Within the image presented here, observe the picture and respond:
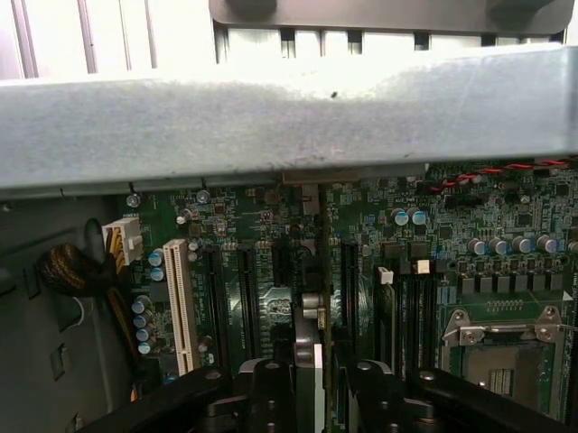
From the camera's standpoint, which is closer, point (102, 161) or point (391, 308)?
point (102, 161)

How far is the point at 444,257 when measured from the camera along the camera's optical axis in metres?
0.214

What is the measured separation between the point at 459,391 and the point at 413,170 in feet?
0.192

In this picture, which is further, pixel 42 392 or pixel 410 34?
pixel 410 34

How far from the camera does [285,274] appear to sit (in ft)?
0.700

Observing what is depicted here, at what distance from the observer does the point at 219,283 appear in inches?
8.44

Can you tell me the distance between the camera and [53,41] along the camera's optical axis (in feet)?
0.688

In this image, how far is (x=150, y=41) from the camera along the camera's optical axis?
210 millimetres

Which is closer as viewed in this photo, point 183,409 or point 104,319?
point 183,409

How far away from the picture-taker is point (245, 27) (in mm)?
208

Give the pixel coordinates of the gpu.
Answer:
[309,362]

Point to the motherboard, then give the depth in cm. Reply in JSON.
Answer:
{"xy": [506, 226], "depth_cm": 20.9}

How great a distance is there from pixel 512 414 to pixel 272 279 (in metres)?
0.152

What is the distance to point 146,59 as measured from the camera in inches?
8.32

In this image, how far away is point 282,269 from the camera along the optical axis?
0.696ft

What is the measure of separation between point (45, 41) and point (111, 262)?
0.144 m

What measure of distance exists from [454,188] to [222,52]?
0.158 m

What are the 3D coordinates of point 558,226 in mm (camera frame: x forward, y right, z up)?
(208, 160, -3)

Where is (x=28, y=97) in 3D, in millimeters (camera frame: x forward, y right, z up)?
(55, -41, 19)
